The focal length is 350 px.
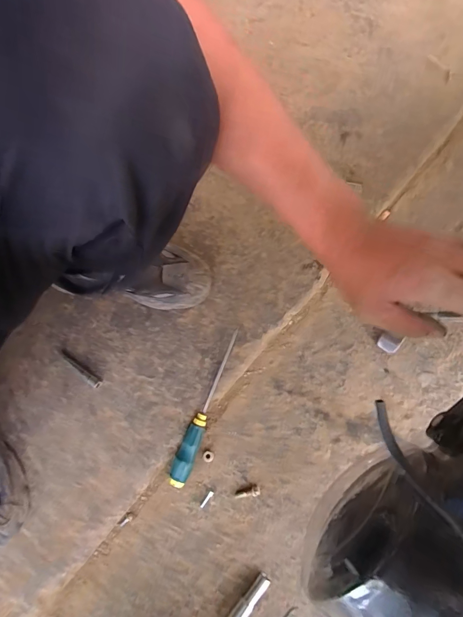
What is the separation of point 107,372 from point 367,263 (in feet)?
1.475

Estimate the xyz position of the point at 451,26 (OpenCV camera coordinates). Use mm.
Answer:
(491, -629, 786)

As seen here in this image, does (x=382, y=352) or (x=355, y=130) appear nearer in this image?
(x=382, y=352)

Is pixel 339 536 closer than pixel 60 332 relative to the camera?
Yes

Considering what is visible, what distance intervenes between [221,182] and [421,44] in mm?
558

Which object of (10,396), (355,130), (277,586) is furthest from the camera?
(355,130)

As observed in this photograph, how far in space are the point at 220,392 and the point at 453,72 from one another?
82.8 cm

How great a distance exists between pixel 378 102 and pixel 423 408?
0.596m

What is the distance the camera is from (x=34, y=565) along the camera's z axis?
50.5 centimetres

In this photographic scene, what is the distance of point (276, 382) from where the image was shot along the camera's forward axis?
580 millimetres

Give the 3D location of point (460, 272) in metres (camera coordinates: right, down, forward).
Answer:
(0.174, -0.027, 0.268)

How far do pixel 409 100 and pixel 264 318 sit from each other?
0.538m

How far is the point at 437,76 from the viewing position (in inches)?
28.52

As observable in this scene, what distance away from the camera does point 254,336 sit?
0.578m

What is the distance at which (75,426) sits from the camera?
0.558 metres

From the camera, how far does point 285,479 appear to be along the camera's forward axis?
0.534 meters

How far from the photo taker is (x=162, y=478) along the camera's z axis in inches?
21.43

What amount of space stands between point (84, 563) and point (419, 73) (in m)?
1.067

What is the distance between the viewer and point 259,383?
22.93 inches

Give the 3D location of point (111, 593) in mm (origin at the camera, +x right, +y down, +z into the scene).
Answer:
(-173, 412, 510)

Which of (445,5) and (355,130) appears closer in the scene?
(355,130)

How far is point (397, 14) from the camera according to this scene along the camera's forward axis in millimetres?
798

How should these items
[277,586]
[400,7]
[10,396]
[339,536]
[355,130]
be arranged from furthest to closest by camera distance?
[400,7] > [355,130] > [10,396] > [277,586] > [339,536]
